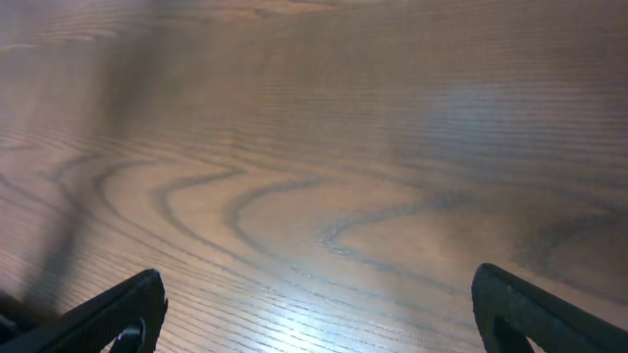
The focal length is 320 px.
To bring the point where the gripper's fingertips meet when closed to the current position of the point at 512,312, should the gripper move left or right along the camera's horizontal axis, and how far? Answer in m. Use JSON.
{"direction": "right", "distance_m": 0.047}

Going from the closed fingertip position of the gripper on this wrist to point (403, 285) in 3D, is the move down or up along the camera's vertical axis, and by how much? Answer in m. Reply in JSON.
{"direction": "down", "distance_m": 0.042}

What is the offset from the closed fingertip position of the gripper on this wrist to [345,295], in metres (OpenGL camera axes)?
(0.026, -0.054, -0.139)

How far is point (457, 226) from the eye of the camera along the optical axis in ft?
0.719

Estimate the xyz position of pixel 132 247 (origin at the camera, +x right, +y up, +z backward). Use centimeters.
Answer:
(-18.5, -7.5, -32.8)

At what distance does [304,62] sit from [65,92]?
391 mm

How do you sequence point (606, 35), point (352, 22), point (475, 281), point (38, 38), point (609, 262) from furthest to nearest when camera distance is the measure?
point (38, 38) > point (352, 22) > point (606, 35) > point (609, 262) > point (475, 281)

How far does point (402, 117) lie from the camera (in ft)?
0.845

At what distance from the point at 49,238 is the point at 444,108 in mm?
464

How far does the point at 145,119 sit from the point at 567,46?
0.412m

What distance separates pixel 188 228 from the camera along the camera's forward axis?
30.7 centimetres

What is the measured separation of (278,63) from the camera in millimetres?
325

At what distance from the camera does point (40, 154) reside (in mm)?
446

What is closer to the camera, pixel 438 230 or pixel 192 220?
pixel 438 230

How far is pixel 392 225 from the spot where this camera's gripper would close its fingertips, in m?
0.154

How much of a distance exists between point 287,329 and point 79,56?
1.670 feet

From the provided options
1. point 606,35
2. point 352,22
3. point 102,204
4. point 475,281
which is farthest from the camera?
point 102,204

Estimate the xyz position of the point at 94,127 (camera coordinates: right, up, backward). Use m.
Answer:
(-0.284, 0.062, -0.414)

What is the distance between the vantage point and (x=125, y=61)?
43.0 cm

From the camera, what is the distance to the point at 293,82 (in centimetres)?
31.1

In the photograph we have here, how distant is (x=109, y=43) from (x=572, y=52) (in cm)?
54.4

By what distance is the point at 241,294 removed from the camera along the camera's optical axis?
266 mm

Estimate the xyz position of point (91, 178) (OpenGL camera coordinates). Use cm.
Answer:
(-26.9, -0.5, -38.7)

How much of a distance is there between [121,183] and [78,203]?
0.238 ft

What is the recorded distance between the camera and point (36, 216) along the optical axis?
409mm

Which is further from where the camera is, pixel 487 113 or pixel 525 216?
pixel 487 113

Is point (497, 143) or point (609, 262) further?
point (497, 143)
